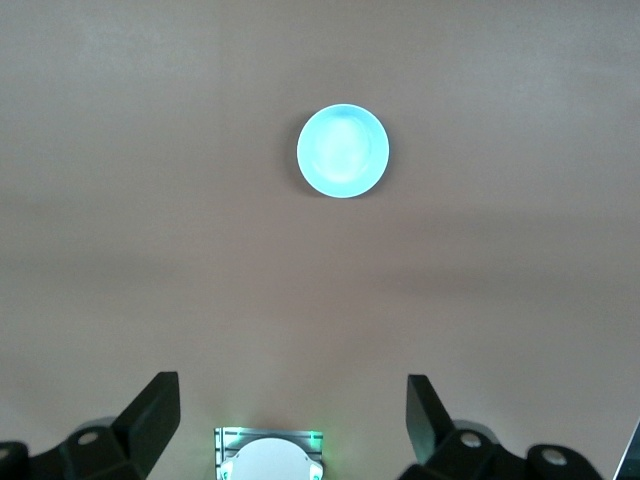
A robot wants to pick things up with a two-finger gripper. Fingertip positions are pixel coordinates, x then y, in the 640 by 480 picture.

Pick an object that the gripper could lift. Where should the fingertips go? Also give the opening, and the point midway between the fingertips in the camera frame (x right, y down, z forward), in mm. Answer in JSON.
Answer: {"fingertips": [[284, 151], [327, 161]], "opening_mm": 61, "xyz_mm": [-23, -117, 535]}

